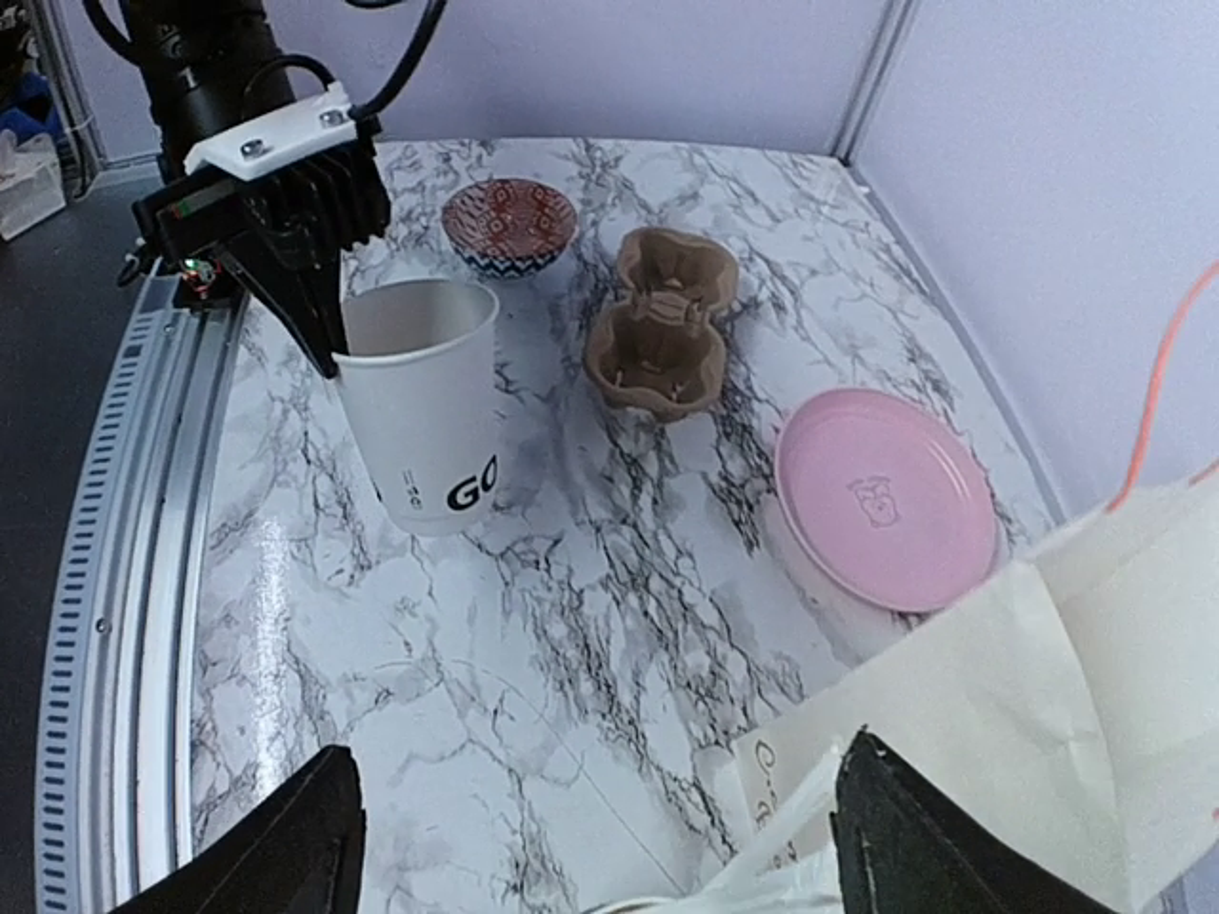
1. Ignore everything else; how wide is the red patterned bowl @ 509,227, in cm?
11.5 centimeters
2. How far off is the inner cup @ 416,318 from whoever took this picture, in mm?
323 millimeters
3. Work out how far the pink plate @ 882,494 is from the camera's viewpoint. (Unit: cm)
48.9 centimeters
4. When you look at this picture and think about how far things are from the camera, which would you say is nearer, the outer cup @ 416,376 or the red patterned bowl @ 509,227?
the outer cup
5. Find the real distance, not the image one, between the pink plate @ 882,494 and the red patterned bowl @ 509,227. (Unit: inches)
16.0 inches
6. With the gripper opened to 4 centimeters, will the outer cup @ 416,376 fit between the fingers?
no
